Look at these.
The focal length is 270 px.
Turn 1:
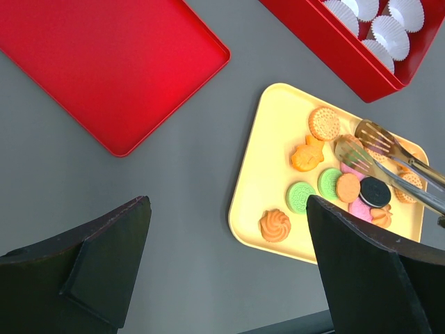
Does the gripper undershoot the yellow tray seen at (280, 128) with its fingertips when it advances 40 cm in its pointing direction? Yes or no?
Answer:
no
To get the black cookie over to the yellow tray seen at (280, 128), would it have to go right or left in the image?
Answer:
left
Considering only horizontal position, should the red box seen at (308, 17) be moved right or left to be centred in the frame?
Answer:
left
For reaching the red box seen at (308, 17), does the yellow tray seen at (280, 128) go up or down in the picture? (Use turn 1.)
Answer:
up
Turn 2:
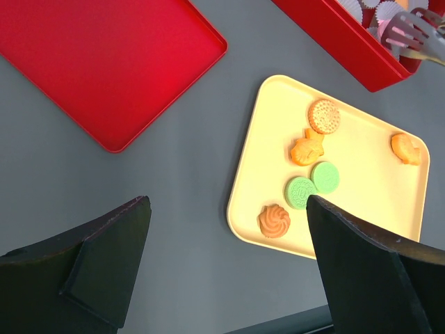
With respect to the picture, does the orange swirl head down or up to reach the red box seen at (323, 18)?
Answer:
up
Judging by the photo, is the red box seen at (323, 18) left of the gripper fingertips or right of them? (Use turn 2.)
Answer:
right
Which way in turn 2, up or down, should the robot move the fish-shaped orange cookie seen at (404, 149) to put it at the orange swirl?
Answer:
down
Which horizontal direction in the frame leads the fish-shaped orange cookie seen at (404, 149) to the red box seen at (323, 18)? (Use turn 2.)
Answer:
left
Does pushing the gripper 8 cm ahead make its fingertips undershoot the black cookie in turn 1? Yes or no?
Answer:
yes
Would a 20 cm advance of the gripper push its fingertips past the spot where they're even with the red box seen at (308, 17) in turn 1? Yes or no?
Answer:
no
